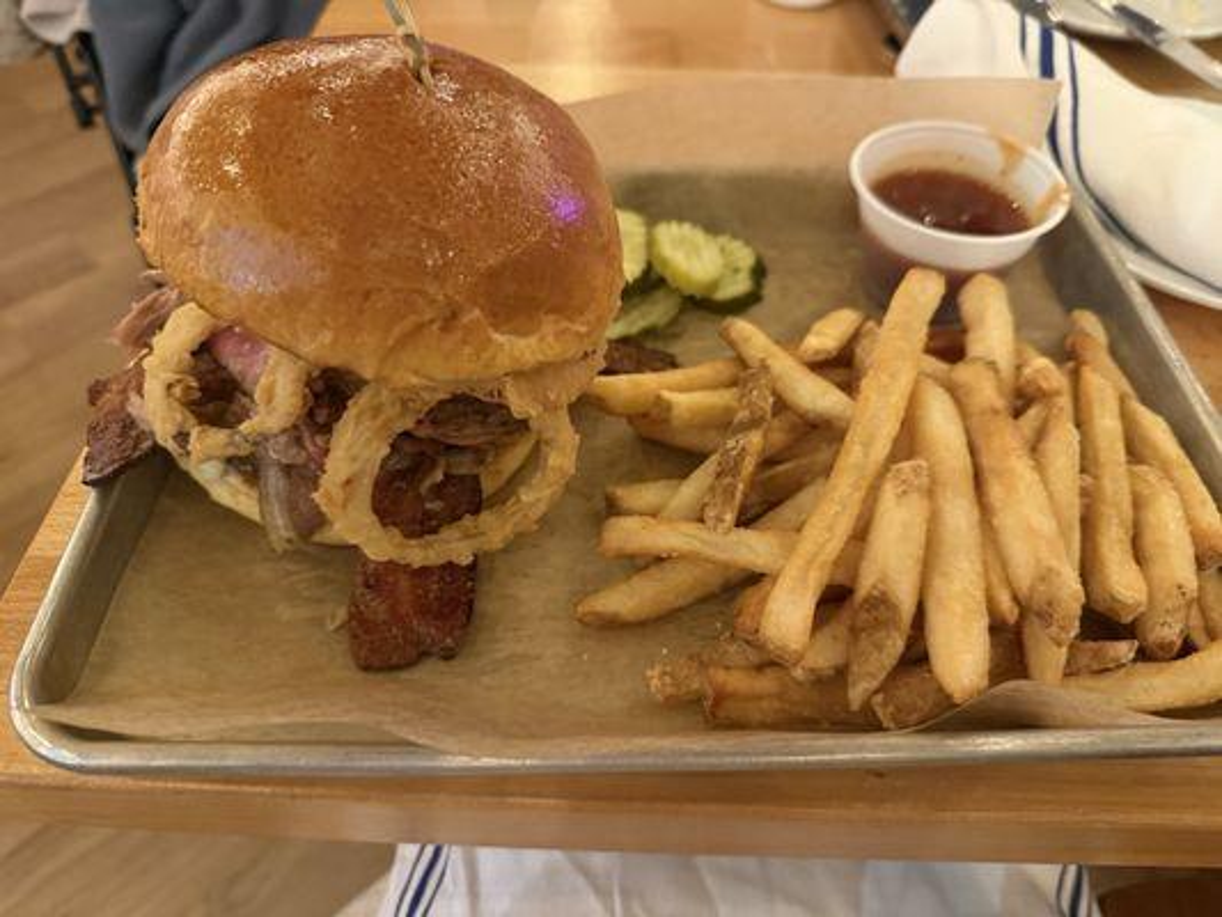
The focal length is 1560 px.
Q1. How long would a straight line from the point at 377,301 to the crispy onion ring at 452,537 be in inches? Answer in a sentence.
A1. Between the point at 377,301 and the crispy onion ring at 452,537, the distance is 2.8 inches.

Q2. Range to the top bun at 386,212 in inches? Answer in a sentence.
A2. The distance from the camera to the top bun at 386,212 comes out to 13.5 inches.

Q3. Determine whether the dipping sauce cup or the burger is closer to the camera. Answer in a sentence.
A3. Between the dipping sauce cup and the burger, the lens is nearest to the burger.

Q4. Along the viewing direction, how far away is the crispy onion ring at 452,537 in inches? Answer in a sentence.
A4. From the viewpoint of this photo, the crispy onion ring at 452,537 is 15.3 inches away.

Q5. distance from camera to the french fry at 851,466 in inches? Answer in a sentence.
A5. Relative to the camera, the french fry at 851,466 sits at a depth of 14.9 inches.

